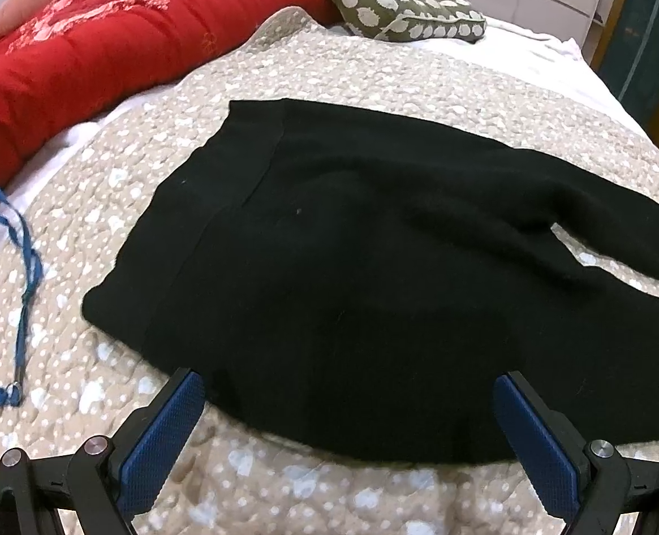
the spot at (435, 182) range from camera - 209 millimetres
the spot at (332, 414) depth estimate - 136 millimetres
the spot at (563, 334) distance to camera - 163 millimetres
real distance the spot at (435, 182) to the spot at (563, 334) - 122 millimetres
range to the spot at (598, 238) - 219 millimetres
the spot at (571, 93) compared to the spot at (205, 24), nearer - the spot at (205, 24)
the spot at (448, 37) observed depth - 605 millimetres
